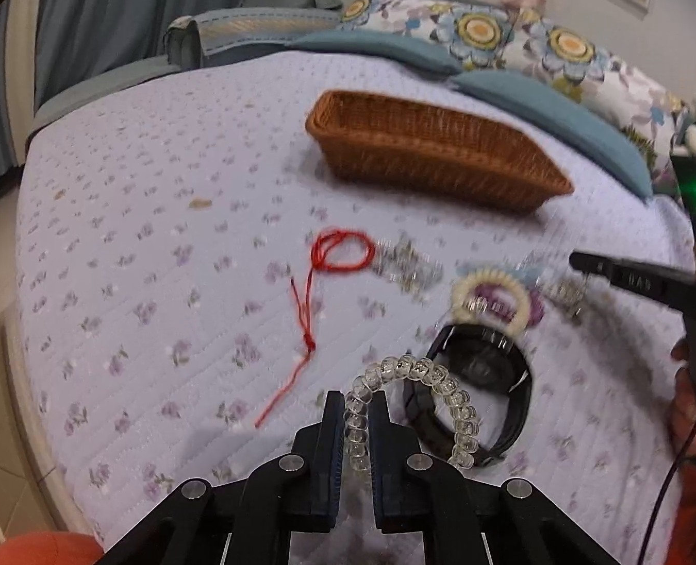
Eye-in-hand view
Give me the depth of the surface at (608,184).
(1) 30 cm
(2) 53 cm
2
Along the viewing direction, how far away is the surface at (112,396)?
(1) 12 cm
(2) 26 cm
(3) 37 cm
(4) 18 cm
1
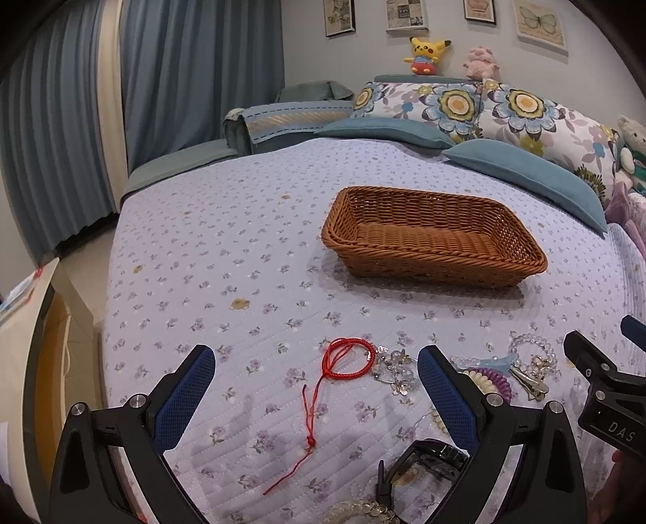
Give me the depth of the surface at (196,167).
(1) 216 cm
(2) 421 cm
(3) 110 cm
3
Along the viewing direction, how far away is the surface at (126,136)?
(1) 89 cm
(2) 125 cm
2
